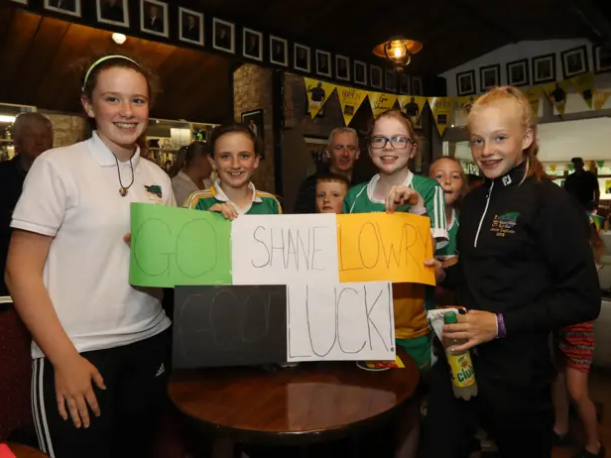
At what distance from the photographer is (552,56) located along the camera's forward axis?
20.1 feet

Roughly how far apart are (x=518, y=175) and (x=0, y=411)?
6.01 feet

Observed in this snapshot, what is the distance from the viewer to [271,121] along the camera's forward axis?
5127 mm

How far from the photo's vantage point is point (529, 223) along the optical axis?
122cm

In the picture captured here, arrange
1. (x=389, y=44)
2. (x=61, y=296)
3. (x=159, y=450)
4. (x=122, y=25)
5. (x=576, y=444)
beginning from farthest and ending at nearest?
(x=389, y=44) → (x=122, y=25) → (x=576, y=444) → (x=159, y=450) → (x=61, y=296)

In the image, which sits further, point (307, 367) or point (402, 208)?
point (402, 208)

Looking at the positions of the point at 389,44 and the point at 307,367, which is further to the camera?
the point at 389,44

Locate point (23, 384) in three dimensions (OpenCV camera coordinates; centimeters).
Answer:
(-99, 54, 154)

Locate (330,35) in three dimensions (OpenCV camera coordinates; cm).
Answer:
(30, -231, 528)

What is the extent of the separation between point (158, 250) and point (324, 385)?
0.61 metres

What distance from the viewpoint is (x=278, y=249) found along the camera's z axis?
136cm

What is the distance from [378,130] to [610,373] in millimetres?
2932

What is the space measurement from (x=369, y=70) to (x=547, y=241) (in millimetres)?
5384

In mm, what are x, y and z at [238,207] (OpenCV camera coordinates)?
(-278, -88, 1836)

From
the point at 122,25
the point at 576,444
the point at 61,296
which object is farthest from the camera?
the point at 122,25

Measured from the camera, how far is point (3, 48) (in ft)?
15.4

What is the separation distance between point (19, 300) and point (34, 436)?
71cm

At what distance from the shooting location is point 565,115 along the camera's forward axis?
6.33m

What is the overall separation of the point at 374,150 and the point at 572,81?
5616 millimetres

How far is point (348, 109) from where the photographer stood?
526 cm

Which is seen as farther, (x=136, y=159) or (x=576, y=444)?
(x=576, y=444)

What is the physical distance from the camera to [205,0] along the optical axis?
415 cm

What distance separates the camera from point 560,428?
2.45m
